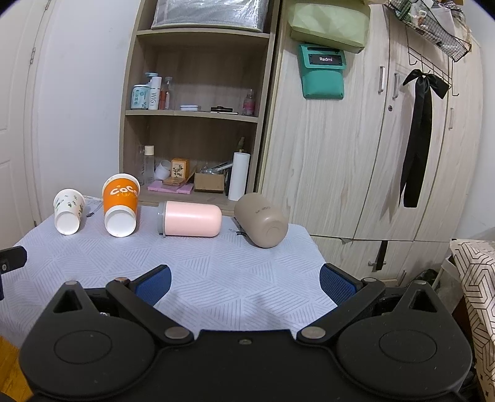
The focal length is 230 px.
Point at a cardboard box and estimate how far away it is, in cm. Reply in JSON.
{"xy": [205, 182], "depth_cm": 89.2}
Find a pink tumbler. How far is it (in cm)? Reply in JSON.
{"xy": [178, 218], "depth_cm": 39.4}
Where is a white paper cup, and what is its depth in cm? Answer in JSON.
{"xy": [69, 203], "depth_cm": 35.0}
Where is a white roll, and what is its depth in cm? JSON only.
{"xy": [241, 159], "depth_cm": 81.8}
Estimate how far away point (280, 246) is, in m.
0.440
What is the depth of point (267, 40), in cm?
60.7
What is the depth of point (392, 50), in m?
0.534
